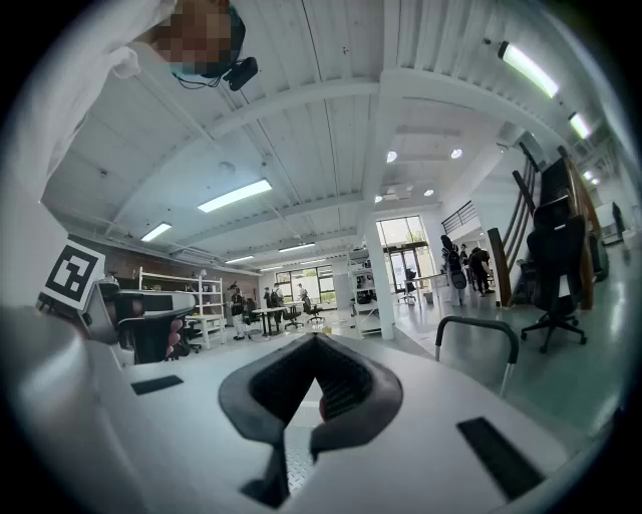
> How far away from the viewer does the spot at pixel (444,230) sit?
about 16.9ft
> Need the closer of the spot at pixel (407,330) and the spot at pixel (376,325) to the camera.
the spot at pixel (407,330)
> Find the depth of the spot at pixel (280,131).
about 4.6ft
> Which one is more in the foreground, the spot at pixel (200,160) or the spot at pixel (330,181)?
the spot at pixel (200,160)
> Let me know the depth of the spot at pixel (368,181).
about 7.0ft
